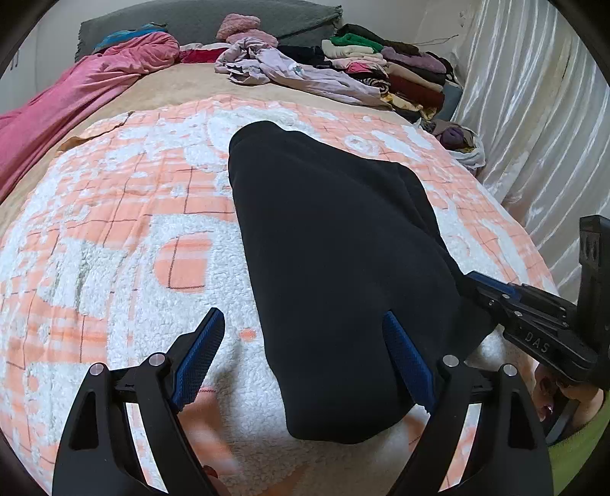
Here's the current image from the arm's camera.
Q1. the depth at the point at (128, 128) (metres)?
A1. 0.301 m

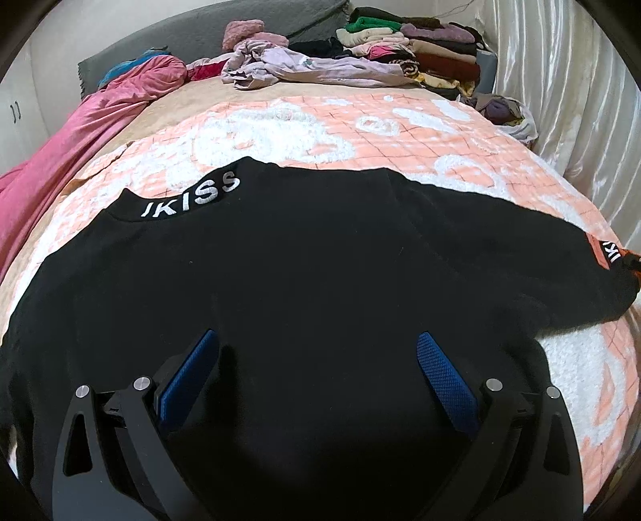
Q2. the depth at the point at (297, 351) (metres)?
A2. 0.110 m

